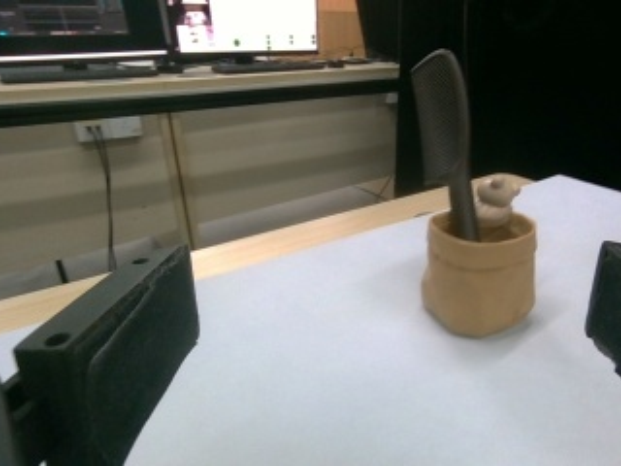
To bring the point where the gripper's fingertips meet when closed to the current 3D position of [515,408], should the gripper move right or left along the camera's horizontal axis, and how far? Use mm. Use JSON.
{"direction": "right", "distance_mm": 101}

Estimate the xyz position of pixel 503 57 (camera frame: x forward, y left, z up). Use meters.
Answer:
(1.184, -0.568, 0.516)

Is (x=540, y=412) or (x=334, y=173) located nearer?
(x=540, y=412)

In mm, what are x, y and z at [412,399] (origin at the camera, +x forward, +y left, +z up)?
(251, -62, -101)

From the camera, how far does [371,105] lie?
1.71 metres

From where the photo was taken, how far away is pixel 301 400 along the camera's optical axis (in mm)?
257

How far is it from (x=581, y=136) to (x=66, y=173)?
1.39 meters

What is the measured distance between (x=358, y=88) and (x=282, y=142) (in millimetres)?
436

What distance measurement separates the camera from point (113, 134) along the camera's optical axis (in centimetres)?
125.7

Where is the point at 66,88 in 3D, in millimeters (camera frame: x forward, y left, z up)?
(1126, 614, 367)

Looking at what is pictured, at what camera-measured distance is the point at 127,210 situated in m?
1.38

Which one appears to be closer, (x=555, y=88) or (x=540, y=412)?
(x=540, y=412)

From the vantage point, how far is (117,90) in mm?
1152

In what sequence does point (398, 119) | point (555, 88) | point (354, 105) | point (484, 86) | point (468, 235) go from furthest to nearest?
point (354, 105), point (398, 119), point (484, 86), point (555, 88), point (468, 235)

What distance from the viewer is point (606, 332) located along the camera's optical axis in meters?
0.08

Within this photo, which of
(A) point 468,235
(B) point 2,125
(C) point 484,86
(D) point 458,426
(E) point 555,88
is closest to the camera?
(D) point 458,426

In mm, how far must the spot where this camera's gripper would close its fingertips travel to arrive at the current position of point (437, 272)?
195

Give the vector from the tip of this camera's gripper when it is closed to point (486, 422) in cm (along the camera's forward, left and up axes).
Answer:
(12.0, -8.1, -10.1)

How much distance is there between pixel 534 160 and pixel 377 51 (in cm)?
112.7

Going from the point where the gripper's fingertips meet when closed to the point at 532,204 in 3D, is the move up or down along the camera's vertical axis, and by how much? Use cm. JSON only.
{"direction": "up", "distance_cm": 4.4}

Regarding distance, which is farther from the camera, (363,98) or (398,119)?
(363,98)

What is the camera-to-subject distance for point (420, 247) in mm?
424

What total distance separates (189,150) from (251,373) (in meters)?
1.25

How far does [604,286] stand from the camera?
8.1cm

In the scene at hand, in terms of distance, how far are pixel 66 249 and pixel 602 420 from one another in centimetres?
142.4

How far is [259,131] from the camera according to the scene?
1.51 metres
